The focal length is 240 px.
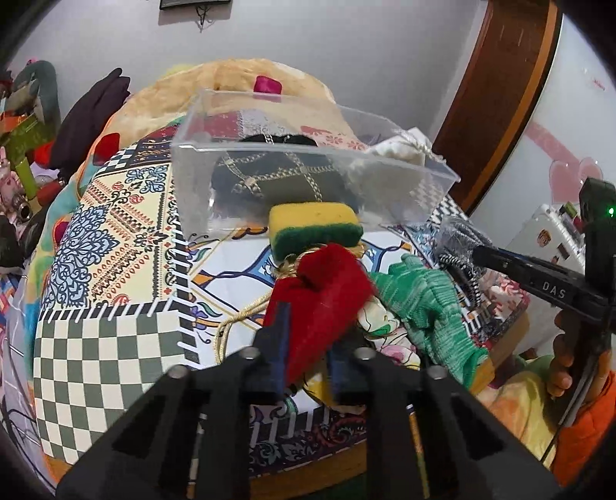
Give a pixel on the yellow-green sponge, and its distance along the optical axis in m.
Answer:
(314, 227), 0.154 m

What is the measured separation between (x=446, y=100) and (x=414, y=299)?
2.312 m

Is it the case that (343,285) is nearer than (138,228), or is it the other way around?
(343,285)

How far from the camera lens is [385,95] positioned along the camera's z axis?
1472 mm

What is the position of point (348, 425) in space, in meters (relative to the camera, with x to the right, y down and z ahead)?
(0.022, 0.096, 0.100)

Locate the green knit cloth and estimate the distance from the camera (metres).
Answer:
(427, 300), 0.132 metres

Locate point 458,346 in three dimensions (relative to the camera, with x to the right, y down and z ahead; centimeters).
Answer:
(10.0, 6.5, 12.4)

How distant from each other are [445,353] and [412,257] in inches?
3.29

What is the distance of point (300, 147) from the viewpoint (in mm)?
137

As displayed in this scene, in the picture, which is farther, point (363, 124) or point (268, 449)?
point (363, 124)

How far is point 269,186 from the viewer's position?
15.4cm

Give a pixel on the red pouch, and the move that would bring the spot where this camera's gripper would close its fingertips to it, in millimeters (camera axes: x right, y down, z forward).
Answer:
[322,304], offset (6, -9, -26)

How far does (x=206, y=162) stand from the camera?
12.3 centimetres

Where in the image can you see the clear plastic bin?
(193, 200)

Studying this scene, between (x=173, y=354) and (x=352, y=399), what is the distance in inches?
3.92

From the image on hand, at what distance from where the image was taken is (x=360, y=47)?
3.661 feet

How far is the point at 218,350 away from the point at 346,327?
0.073 m

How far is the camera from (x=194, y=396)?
0.061 m

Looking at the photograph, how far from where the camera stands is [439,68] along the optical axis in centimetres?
130.0

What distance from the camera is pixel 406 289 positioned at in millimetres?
140

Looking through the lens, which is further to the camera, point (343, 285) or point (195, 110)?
point (195, 110)
